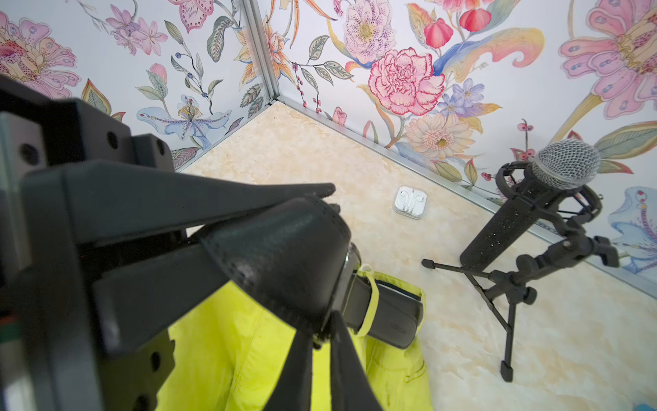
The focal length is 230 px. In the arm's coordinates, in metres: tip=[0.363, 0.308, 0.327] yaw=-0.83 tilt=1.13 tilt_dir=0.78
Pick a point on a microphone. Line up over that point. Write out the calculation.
Microphone: at (564, 166)
Where the gripper would land: (322, 328)
Offset right in the picture ≈ 0.245 m
Offset up in the picture ≈ 0.154 m
Picture right, in the arm's axes = (cos(yaw), sin(yaw)) = (cos(-0.83), sin(-0.83)) = (0.675, -0.738)
Picture up, in the arm's axes = (-sin(yaw), cos(yaw)) = (0.738, 0.675)
Move = offset right * picture right + offset up * picture up = 0.245 * (0.675, -0.738) + 0.154 * (0.738, 0.675) = (0.279, -0.077) m
New position = tip + move = (0.363, 0.308) + (0.279, -0.077) = (0.642, 0.231) m
Length of the move = sqrt(0.279^2 + (-0.077)^2) = 0.289 m
Already lined up (within 0.02 m)? 0.289 >= 0.02, so no
